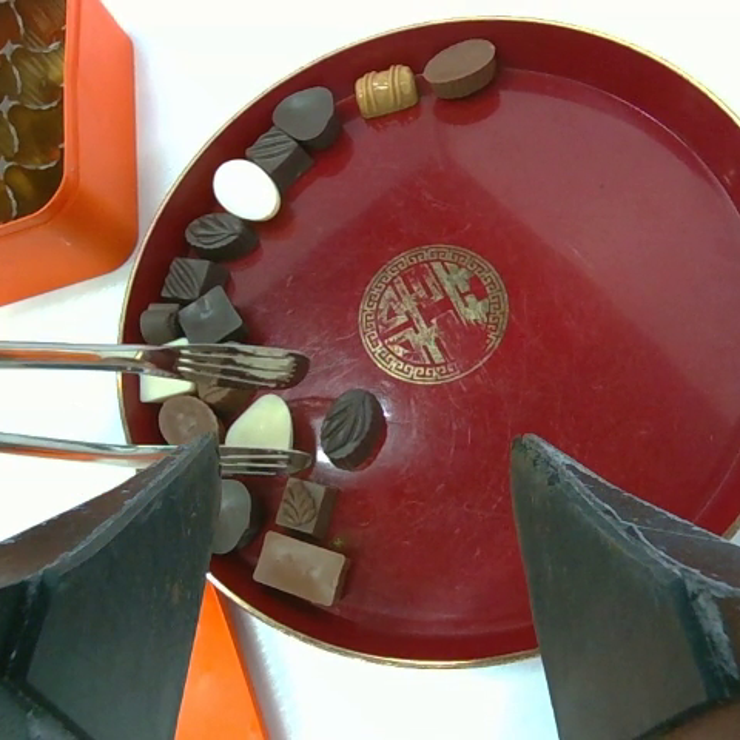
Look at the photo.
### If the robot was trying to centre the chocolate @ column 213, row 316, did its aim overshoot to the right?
yes

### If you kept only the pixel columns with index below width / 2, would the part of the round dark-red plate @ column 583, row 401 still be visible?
no

